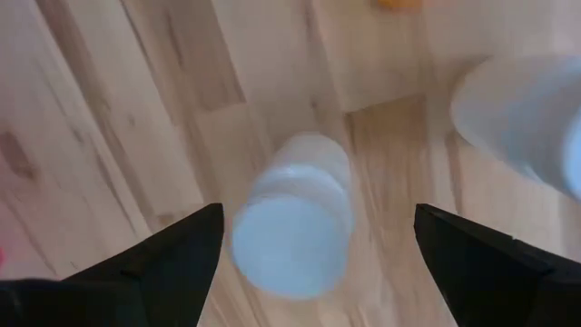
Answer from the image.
Does the gap between the lens and the surface at (303, 58) exceed 7 cm?
Yes.
how far away is the surface at (432, 216) from the camera in this shot
Round it.
9 cm.
What distance is the surface at (525, 272) from the camera at? Round it.
6 cm.
which is nearer, the surface at (177, 312) or the surface at (512, 44)
The surface at (177, 312).
Work out how far the surface at (326, 245) is from the camera's viewpoint. Round it.
9 cm.
Estimate how far the surface at (326, 245) lies from the surface at (525, 272) in the physical scene. Round it.
5 cm.
Check whether the distance from the camera to the surface at (331, 143) exceeds 30 cm.
No.
The surface at (512, 44) to the surface at (331, 143), how far? Round it.
9 cm.
